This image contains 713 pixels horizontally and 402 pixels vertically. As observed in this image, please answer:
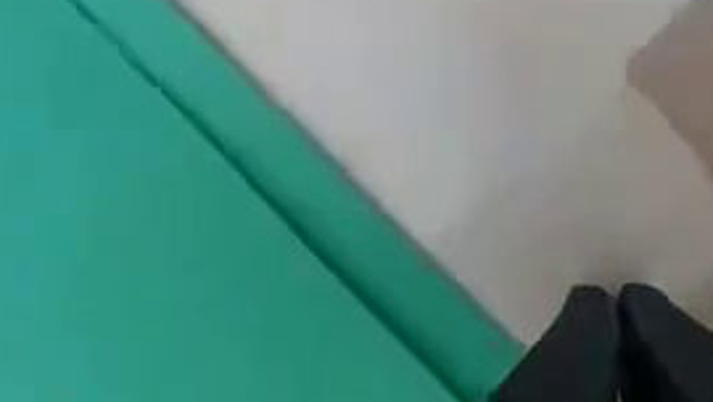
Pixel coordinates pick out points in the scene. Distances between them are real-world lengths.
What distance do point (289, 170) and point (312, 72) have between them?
1.3cm

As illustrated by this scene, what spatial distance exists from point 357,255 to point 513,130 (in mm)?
26

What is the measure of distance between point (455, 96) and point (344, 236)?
0.024 metres

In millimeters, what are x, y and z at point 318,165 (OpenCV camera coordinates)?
(-4, -5, 112)

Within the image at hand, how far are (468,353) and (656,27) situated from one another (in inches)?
1.88

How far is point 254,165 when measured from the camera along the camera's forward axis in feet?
0.376

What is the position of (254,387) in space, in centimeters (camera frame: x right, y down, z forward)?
(-1.3, 2.5, 12.1)

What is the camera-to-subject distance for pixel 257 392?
0.121 meters

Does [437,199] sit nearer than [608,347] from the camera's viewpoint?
No

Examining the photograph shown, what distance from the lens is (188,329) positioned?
122 mm

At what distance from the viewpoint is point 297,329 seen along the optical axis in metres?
0.118

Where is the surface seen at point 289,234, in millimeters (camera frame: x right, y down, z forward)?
(-8, 4, 116)

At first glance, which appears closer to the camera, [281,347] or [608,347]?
[608,347]

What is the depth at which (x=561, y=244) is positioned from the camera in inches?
4.11

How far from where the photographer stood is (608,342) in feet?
0.278

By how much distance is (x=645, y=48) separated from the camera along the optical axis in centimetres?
9.7

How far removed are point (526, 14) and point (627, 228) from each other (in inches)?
1.14

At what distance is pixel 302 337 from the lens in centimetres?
11.8

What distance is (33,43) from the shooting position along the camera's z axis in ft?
0.393

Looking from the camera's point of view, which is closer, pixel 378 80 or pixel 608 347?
pixel 608 347

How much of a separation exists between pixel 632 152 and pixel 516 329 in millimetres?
27
